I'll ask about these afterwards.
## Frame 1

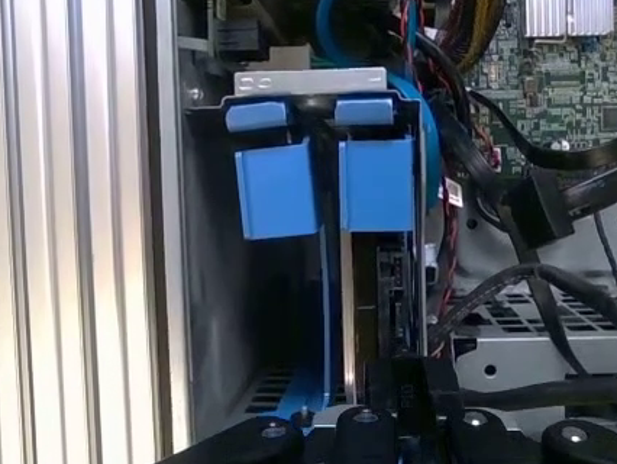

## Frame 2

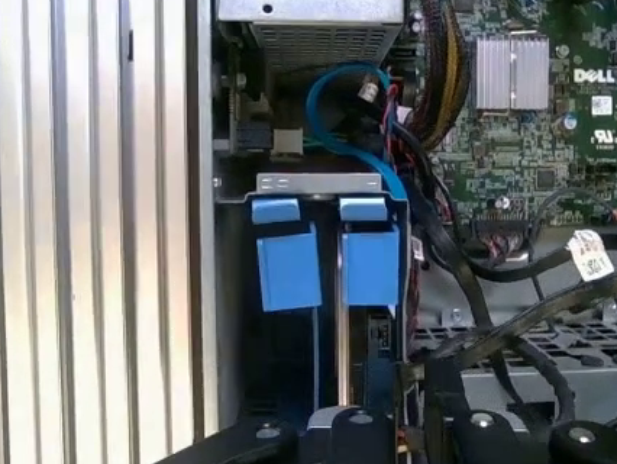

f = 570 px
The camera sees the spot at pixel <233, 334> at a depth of twenty-six centimetres.
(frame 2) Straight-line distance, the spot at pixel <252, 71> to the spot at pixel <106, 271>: nineteen centimetres.
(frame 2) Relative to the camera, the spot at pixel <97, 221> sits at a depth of thirty-six centimetres.
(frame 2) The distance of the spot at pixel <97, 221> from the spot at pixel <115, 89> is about eight centimetres.
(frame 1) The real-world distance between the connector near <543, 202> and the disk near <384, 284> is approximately seven centimetres.
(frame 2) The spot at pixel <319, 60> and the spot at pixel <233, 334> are twelve centimetres apart.
